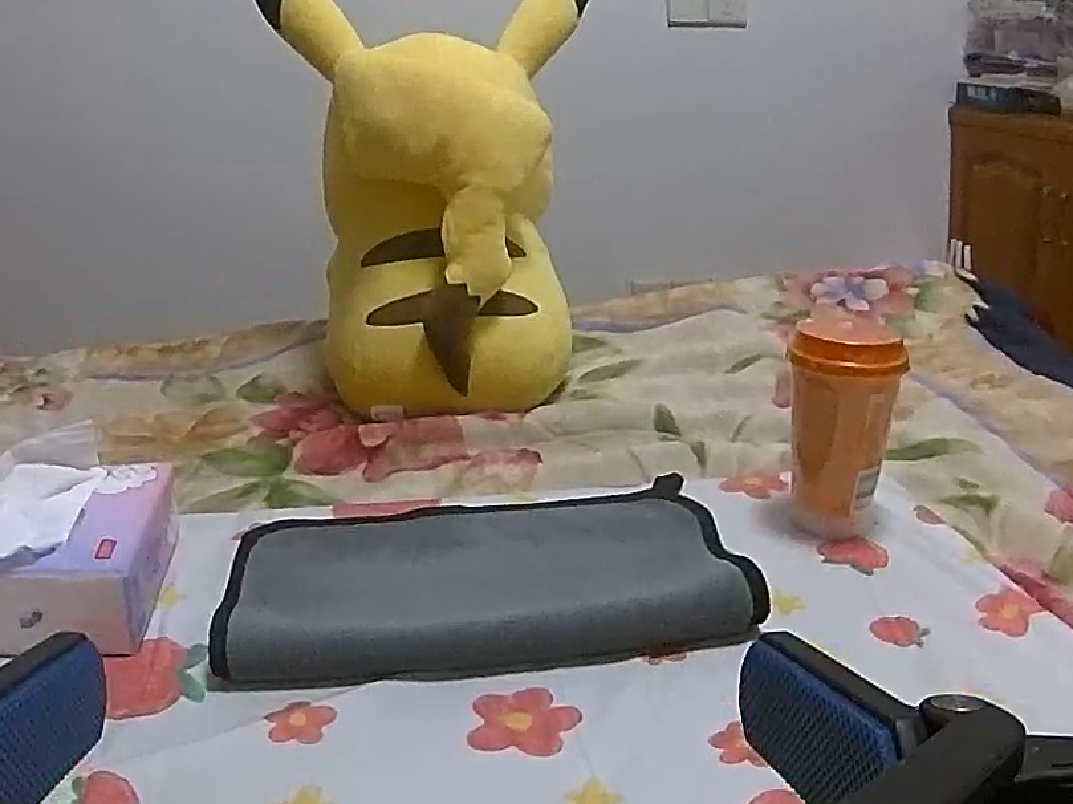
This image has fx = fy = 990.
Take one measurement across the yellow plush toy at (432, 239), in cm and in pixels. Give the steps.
True size ≈ 35.6 cm
Edges: (425, 33), (438, 411)
Size in pixels = √((438 − 425)² + (411 − 33)²) = 378 px
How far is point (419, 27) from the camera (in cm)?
177.8
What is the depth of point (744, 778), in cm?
40.8
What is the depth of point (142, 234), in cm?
184.5
